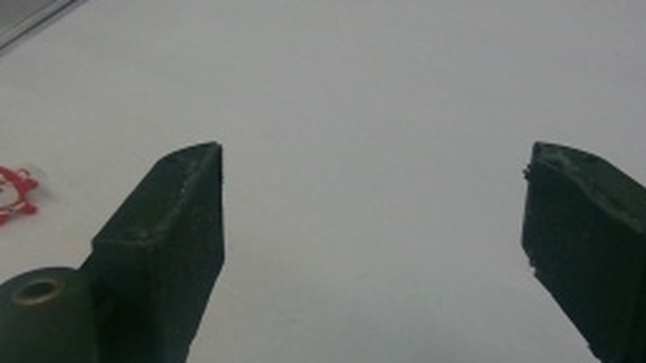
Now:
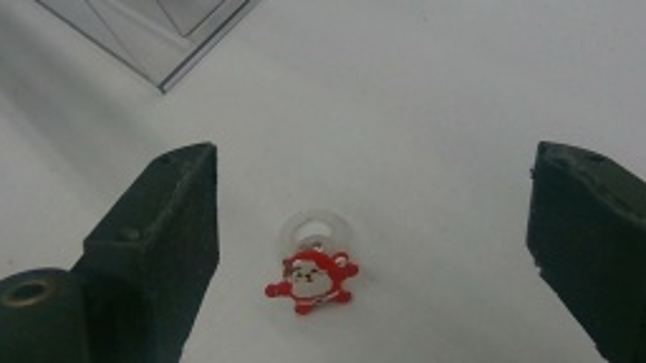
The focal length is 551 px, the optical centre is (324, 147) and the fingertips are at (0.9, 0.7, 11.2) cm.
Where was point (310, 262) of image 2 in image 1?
out of view
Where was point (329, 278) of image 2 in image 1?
[15, 190]
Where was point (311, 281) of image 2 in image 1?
[1, 192]
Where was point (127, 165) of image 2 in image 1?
out of view
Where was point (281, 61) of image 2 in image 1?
[17, 86]
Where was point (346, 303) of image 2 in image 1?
[33, 215]
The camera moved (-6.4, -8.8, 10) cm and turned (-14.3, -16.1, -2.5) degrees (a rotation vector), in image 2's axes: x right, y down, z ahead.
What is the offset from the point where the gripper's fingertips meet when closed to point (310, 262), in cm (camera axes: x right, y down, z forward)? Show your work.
Same point in image 1: out of view, so can't triangulate
Estimated depth ≈ 15.8 cm
Right of the camera = (x - centre x) × depth / focal length = (310 - 324) × 15.8 / 551 = -0.4 cm
Down from the camera = (y - centre y) × depth / focal length = (262 - 147) × 15.8 / 551 = 3.3 cm
From the fingertips = (right, down, depth) - fingertips = (-0.4, 3.3, 15.8) - (0.9, 0.7, 11.2) = (-1.3, 2.6, 4.6) cm
Would closing now pinch that exact spot? no
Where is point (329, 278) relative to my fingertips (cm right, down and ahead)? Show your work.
Same point in image 1: (15, 190)
Lens distortion: small
Corrected for the turn = (15, 190) rotated by (14.3, 16.1, 2.5) degrees = (194, 44)
Parallax in y = 44 - 278 = -234 px
Pixels from centre = 44 - 147 = -103 px
Depth = (focal length × move down - pixels from centre × move ahead) / parallax = (551 × (-8.8) - (-103) × 10) / (-234) = (-4848.8 - (-1030)) / (-234) = -3818.8 / (-234) = 16.3 cm
Right of the camera = (x - centre x) × depth / focal length = (329 - 324) × 16.3 / 551 = 0.1 cm
Down from the camera = (y - centre y) × depth / focal length = (278 - 147) × 16.3 / 551 = 3.9 cm
From the fingertips = (right, down, depth) - fingertips = (0.1, 3.9, 16.3) - (0.9, 0.7, 11.2) = (-0.8, 3.2, 5.1) cm
Would closing now pinch that exact spot? no
